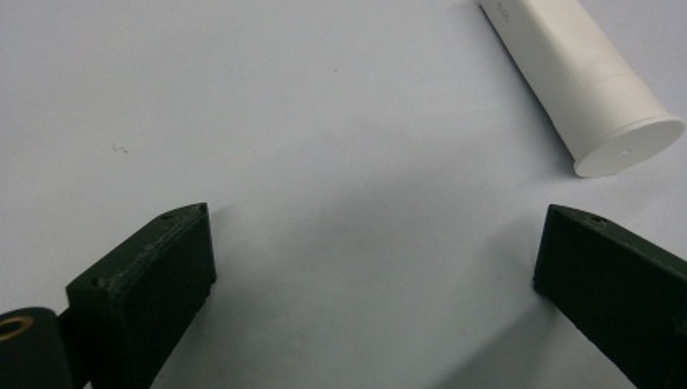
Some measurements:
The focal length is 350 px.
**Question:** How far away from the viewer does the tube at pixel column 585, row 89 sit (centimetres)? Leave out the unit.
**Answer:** 10.4

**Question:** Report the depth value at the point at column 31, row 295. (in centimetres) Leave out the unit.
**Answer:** 10.2

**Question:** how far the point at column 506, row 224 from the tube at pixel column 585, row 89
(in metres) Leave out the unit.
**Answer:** 0.046

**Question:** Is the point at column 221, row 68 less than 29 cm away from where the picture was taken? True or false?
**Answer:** true

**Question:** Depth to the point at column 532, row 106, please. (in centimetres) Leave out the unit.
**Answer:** 12.8

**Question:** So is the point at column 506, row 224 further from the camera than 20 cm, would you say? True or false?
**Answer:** false

